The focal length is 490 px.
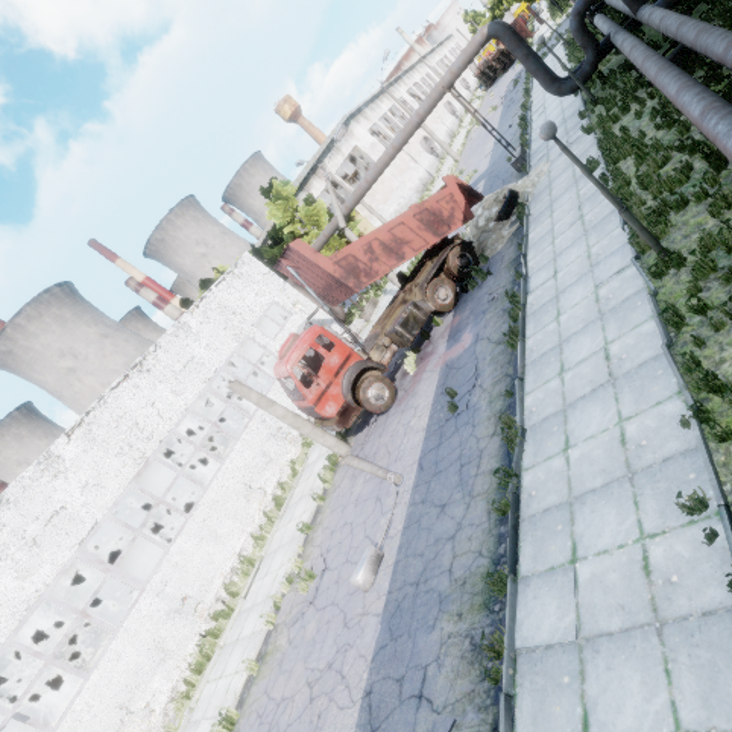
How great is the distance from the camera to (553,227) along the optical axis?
47.3 ft

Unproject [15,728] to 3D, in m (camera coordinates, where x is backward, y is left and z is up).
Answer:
(-18.30, 12.21, -12.72)

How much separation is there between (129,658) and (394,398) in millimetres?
11329

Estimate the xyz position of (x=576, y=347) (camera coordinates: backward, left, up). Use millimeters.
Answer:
(-9468, -4251, 391)

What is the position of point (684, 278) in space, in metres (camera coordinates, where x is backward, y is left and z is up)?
(-7.43, -5.13, 1.41)

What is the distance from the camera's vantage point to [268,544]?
59.1 feet

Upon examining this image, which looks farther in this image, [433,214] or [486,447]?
[433,214]

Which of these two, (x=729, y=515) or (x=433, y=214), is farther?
(x=433, y=214)

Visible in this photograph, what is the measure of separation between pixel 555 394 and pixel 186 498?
21833 mm

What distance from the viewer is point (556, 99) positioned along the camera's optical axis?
2542cm

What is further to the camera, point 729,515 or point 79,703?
point 79,703

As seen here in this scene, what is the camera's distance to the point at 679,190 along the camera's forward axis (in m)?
9.82

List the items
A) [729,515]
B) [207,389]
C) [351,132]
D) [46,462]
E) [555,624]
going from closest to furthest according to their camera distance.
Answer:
1. [729,515]
2. [555,624]
3. [46,462]
4. [207,389]
5. [351,132]

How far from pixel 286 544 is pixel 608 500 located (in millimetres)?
12370

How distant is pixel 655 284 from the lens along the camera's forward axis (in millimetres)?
8566

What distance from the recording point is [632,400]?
7.30 meters

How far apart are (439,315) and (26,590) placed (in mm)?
15665

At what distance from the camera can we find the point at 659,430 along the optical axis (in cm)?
652

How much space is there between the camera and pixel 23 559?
15.4 metres

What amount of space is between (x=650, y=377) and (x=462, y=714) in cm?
551

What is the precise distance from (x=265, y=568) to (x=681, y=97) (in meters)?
17.5

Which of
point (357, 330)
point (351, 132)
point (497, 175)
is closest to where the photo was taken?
point (497, 175)

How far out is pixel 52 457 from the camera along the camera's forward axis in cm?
1726
